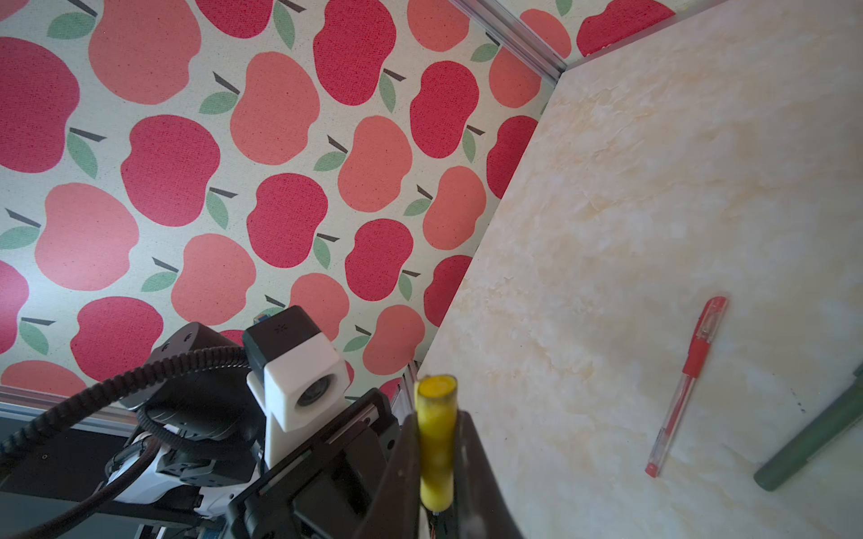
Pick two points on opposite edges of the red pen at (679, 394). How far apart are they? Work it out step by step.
Actual size ≈ 15.3 cm
Edge pixels: (648, 474), (718, 296)
Size in the image = √((718 - 648)² + (474 - 296)²) = 191 px
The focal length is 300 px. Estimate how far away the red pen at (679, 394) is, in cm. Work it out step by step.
Depth = focal length · actual size / size in the image = 300 · 15.3 / 191 = 24.0 cm
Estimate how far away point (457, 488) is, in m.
0.074
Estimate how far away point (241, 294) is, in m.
0.626
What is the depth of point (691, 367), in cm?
25.5
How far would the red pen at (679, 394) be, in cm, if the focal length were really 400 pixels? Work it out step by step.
Depth = focal length · actual size / size in the image = 400 · 15.3 / 191 = 32.0 cm
